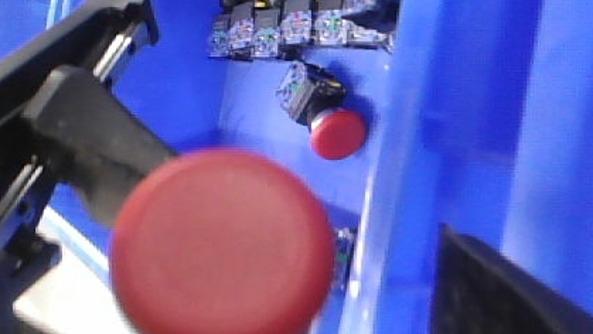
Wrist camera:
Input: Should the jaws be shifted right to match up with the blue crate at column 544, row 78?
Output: yep
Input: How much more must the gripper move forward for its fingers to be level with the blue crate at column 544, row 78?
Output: approximately 53 mm
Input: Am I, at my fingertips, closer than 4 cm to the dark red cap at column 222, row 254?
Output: yep
